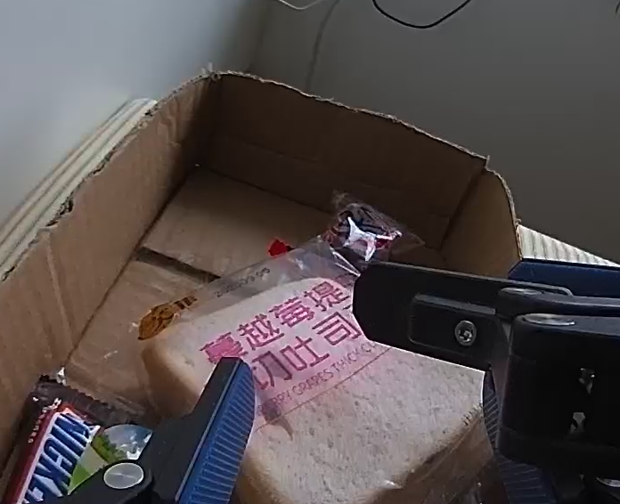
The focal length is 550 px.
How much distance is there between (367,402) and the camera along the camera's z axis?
14.6 cm

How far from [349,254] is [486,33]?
20.39 inches

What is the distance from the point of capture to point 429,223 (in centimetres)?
30.0

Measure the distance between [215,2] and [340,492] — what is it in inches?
17.21

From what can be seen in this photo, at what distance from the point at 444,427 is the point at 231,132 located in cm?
20.4

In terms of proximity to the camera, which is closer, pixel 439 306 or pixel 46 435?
pixel 439 306

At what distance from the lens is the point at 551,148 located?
689 mm

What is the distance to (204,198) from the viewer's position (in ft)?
0.932

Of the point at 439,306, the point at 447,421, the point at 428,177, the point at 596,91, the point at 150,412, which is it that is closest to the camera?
the point at 439,306

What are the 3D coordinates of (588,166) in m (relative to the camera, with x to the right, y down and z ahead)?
(0.388, -0.119, 0.690)

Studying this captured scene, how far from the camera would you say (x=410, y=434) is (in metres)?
0.138

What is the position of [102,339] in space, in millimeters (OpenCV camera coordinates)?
(-84, 35, 208)

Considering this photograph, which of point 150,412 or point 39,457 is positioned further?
point 150,412

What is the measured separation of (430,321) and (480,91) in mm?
637

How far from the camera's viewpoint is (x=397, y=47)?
65.5 cm

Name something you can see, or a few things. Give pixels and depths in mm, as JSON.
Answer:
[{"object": "dark wrapped snack", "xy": [367, 229], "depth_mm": 245}]

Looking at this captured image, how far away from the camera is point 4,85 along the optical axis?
209mm

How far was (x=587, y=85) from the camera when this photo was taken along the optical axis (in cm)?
62.6
